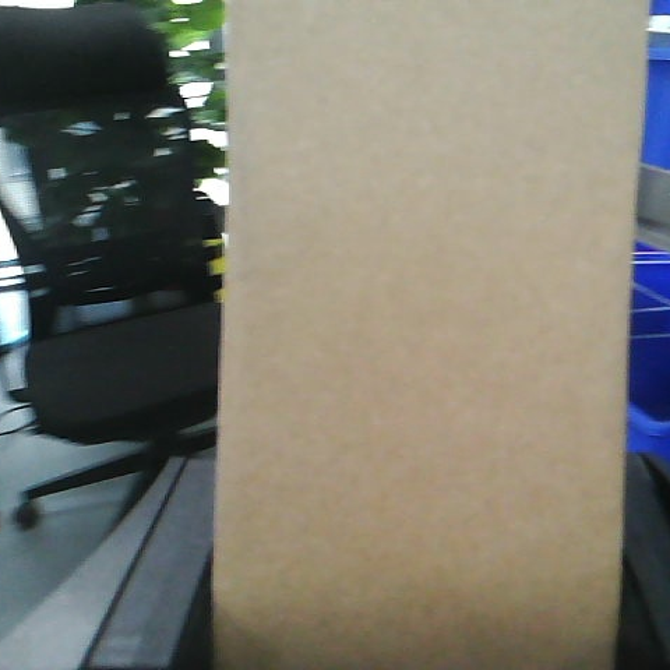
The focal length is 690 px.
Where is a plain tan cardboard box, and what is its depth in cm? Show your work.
Location: (432, 323)
Edges: (223, 330), (627, 339)
Apparent span = sqrt((627 - 223)^2 + (339 - 330)^2) = 404 px
True span ≈ 4.7 cm
Distance = focal length * true span / apparent span = 690 * 4.7 / 404 = 8.0 cm
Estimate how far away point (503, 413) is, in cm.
8.4
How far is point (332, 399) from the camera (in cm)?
8.1
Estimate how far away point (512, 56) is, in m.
0.079
